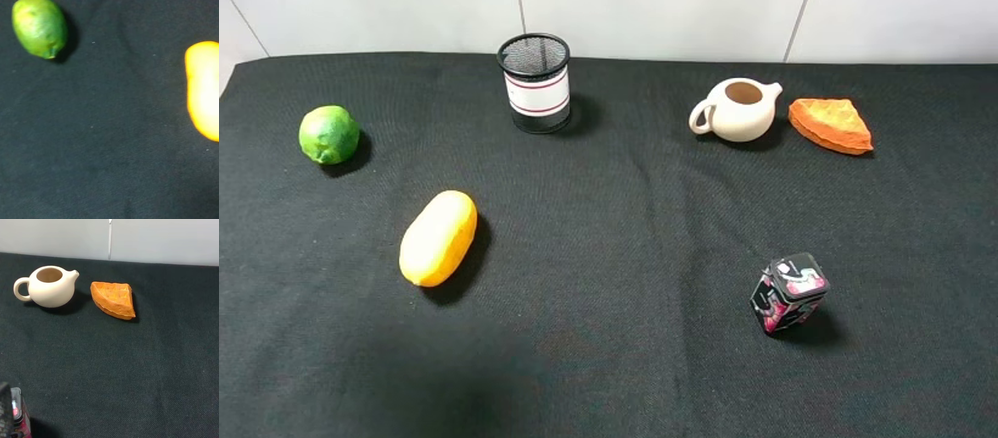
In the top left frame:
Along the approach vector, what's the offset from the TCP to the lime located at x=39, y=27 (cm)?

The lime located at x=39, y=27: 28.0 centimetres.

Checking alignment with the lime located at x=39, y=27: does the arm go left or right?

My answer: left.

